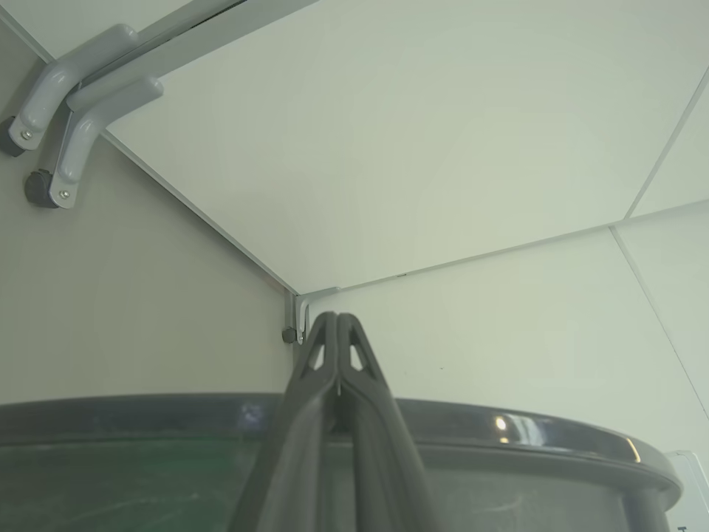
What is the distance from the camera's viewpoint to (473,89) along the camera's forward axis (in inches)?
28.16

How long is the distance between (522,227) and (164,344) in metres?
1.007

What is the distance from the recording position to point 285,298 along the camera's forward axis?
1313 millimetres

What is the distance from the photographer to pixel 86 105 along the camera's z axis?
0.593 m

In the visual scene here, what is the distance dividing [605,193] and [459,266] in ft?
1.425

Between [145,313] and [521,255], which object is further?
[521,255]

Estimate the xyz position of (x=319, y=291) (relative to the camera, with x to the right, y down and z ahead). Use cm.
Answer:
(-12.1, 9.3, 127.6)

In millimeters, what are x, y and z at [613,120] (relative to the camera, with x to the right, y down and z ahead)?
(559, -315, 804)

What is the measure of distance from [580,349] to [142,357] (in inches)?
42.26

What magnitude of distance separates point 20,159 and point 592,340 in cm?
129.6

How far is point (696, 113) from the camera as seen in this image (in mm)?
804

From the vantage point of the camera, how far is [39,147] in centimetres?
51.5

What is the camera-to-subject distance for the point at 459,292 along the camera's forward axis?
1.151 metres

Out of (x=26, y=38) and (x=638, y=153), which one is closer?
(x=26, y=38)

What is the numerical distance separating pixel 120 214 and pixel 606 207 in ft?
4.041

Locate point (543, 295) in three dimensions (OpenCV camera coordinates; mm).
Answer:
(558, 88, 1086)

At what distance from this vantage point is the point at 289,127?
746mm

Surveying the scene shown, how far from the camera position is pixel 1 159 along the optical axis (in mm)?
457

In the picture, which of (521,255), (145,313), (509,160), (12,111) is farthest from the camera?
(521,255)

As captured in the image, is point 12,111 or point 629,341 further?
point 629,341

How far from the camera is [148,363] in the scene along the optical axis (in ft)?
2.114

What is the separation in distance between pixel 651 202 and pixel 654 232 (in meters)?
0.092

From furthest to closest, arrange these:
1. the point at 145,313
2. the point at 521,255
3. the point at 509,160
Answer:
the point at 521,255 > the point at 509,160 > the point at 145,313
